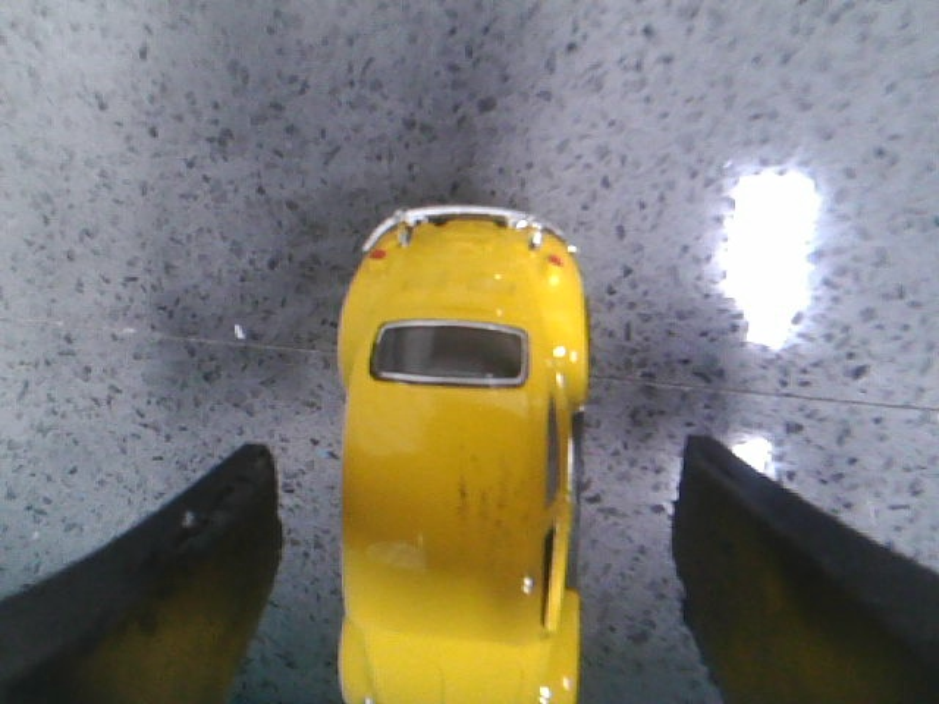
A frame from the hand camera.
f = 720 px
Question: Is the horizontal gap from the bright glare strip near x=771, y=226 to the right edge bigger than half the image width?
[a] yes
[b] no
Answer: b

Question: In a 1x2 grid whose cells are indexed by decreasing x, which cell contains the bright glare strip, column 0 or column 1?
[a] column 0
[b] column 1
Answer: a

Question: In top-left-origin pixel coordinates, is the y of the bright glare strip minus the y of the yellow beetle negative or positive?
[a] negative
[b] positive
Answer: a

